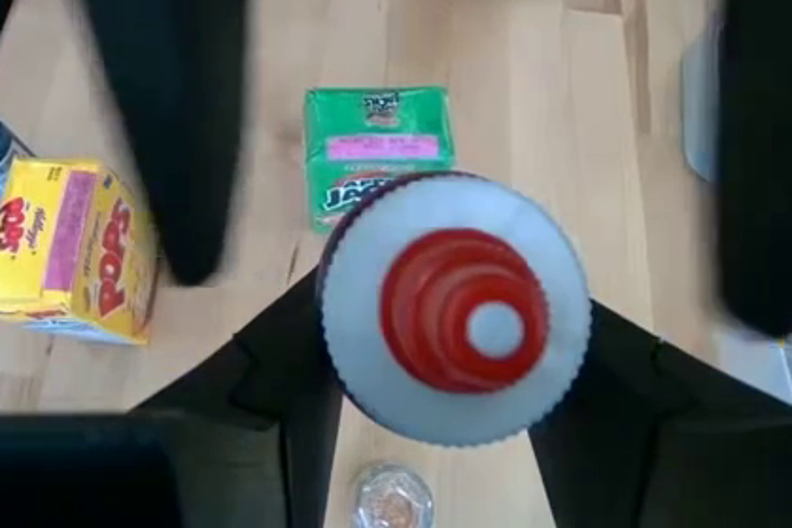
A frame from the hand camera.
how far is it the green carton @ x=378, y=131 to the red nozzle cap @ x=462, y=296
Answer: 9.7in
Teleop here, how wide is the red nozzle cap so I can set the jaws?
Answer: 0.6in
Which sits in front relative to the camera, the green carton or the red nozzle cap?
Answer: The red nozzle cap
